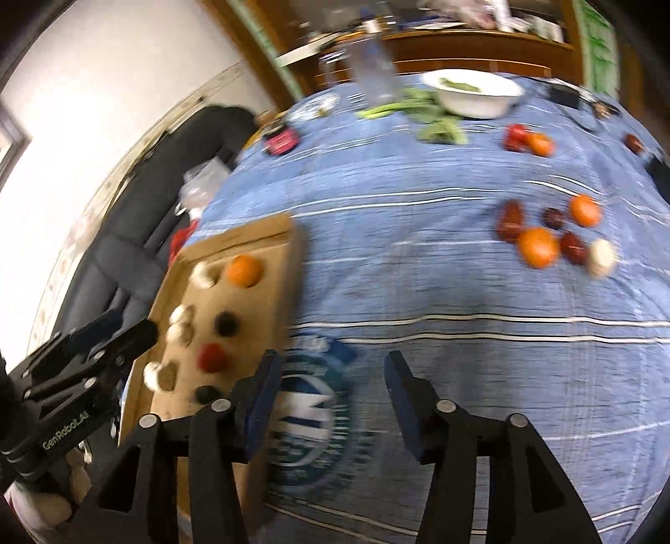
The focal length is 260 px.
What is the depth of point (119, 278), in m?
0.804
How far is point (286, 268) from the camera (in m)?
0.222
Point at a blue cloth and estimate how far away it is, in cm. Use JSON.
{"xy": [408, 267], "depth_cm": 20.8}
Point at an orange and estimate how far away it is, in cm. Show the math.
Position in the image: (245, 269)
Edge pixels: (237, 286), (251, 255)
Size in the image = √((251 − 237)² + (286 − 255)²) = 34 px
Actual size ≈ 3.5 cm
Distance from the camera = focal length × actual size / size in the image = 260 × 3.5 / 34 = 26.8 cm
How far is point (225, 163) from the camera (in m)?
1.026
